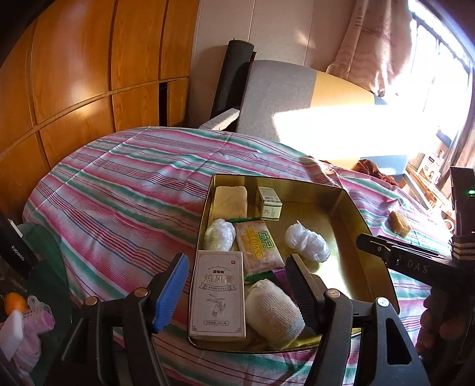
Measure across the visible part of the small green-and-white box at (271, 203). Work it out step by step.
Actual size ≈ 3.5 cm
Edge pixels: (260, 203), (282, 203)
Size in the image = 282 - 260 = 22 px
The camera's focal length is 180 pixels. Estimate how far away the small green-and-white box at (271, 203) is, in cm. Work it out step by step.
Distance = focal length · actual size / size in the image = 180 · 3.5 / 22 = 28.6 cm
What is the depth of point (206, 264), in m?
0.187
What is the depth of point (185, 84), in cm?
105.9
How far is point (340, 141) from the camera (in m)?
0.870
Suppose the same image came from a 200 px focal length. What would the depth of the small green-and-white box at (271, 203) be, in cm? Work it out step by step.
Distance = focal length · actual size / size in the image = 200 · 3.5 / 22 = 31.8 cm
